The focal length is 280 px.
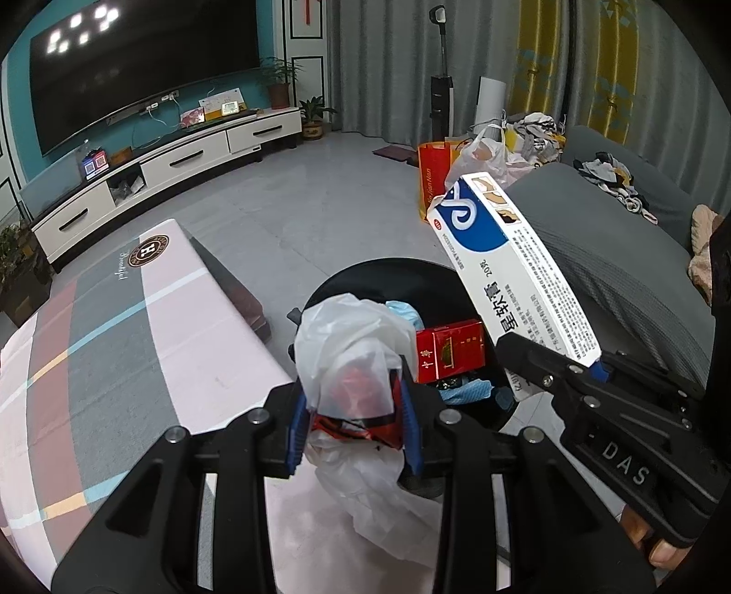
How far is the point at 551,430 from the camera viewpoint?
0.528m

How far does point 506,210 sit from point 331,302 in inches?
4.43

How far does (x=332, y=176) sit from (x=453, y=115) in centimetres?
91.4

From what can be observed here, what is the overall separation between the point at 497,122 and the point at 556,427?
147.6 centimetres

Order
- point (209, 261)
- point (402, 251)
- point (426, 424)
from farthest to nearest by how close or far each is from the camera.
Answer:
1. point (402, 251)
2. point (209, 261)
3. point (426, 424)

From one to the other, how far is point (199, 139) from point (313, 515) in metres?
1.884

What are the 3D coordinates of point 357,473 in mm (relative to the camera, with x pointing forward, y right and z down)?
(90, 1, 67)

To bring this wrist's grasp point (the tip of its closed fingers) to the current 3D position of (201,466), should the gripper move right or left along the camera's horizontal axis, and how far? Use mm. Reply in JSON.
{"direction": "left", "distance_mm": 43}

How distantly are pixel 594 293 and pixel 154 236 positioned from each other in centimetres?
85.4

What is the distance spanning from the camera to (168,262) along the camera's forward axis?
0.338 metres

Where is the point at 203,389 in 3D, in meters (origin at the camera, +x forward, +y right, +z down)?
(0.213, -0.133, 0.085)

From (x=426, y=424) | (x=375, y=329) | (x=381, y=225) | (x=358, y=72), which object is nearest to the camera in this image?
(x=426, y=424)

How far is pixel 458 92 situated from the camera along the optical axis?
136.9cm

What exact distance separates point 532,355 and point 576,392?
3.3 centimetres

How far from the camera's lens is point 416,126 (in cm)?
179.8

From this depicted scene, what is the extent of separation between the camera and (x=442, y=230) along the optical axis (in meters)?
0.170

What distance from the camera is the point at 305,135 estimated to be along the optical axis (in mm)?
2032

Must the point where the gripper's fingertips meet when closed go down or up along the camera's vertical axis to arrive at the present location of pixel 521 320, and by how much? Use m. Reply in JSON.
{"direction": "up", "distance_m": 0.022}

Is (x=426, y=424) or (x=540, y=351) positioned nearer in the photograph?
(x=426, y=424)

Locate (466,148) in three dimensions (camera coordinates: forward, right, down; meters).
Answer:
(0.729, 0.343, -0.445)

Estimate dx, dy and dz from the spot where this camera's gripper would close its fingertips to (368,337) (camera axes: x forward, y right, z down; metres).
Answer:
(-0.032, 0.005, -0.019)

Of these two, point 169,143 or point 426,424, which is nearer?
point 426,424

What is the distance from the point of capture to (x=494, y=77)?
3.753ft

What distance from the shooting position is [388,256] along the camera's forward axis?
3.283ft

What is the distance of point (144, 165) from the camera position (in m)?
1.178

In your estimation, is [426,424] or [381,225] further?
[381,225]

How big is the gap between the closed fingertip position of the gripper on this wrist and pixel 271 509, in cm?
13.2
